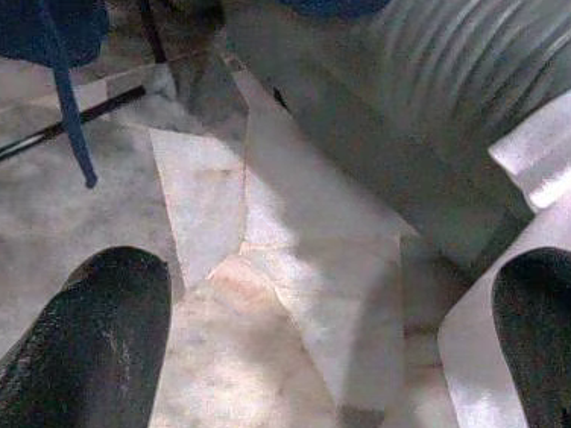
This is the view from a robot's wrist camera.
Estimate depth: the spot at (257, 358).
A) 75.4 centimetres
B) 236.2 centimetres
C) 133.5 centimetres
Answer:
A)
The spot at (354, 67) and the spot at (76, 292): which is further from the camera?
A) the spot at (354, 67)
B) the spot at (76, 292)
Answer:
A)
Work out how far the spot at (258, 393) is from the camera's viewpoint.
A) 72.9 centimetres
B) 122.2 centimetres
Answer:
A)
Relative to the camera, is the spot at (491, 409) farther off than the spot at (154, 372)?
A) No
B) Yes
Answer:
B)
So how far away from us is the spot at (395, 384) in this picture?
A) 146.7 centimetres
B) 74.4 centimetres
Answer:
B)
